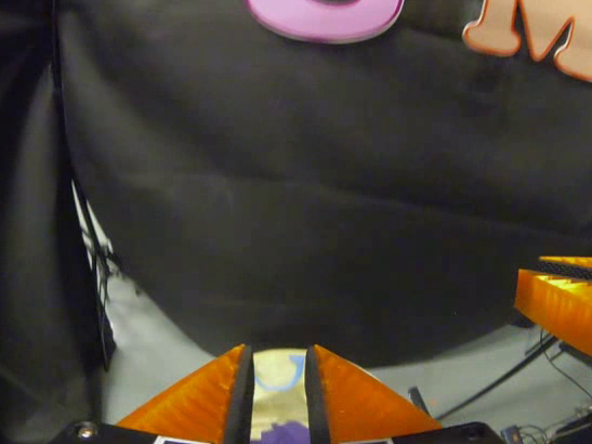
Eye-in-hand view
Q: dist the grey floor at (156, 347) to pixel (431, 276)? Answer in metres. Digits only.
A: 0.665
Q: Tell me the distance from the camera to pixel (431, 276). Answer in metres. Digits only.
A: 0.687
Q: Out of pixel (165, 181) and the grey floor at (156, 347), which one is the farther away?
A: grey floor at (156, 347)
Q: Checking: how far is pixel (12, 129) from my camera right now? Answer in metres. Digits only.
A: 0.430
Q: What's the depth of pixel (27, 259) in this frame? Answer in metres. Digits only.
A: 0.495
